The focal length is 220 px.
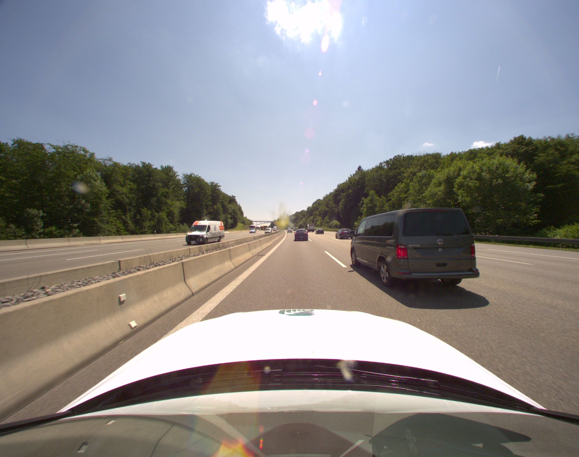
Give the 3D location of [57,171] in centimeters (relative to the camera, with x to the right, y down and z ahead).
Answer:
(-5154, -1206, 4728)

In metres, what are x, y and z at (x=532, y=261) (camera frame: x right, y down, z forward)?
(10.12, 1.43, 9.18)

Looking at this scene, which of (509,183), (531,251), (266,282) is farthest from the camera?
(509,183)

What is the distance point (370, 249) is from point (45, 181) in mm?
67256

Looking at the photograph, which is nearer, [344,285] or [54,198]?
[344,285]

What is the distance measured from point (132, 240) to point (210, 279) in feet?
109

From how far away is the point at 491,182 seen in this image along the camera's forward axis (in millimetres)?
24266

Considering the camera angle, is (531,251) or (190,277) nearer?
(190,277)

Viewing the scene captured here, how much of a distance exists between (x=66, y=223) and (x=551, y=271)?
242 feet

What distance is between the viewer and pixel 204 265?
6.20 metres

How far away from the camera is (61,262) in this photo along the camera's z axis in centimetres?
1105

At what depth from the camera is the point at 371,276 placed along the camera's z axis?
6787mm

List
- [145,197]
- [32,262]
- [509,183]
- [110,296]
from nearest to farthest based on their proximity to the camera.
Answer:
[110,296], [32,262], [509,183], [145,197]

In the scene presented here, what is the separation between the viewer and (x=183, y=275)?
5.00 m

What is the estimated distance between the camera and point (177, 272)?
15.7 ft

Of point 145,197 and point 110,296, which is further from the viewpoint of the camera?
point 145,197

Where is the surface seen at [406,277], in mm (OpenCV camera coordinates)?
(2349, 1018, 4488)

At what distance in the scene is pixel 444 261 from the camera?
372cm

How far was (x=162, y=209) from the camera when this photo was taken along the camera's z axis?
79.3 meters

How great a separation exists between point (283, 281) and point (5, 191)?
75.1 meters

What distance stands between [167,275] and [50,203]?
63.5 m

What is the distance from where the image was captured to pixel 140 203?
2905 inches

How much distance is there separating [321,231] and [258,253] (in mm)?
40056
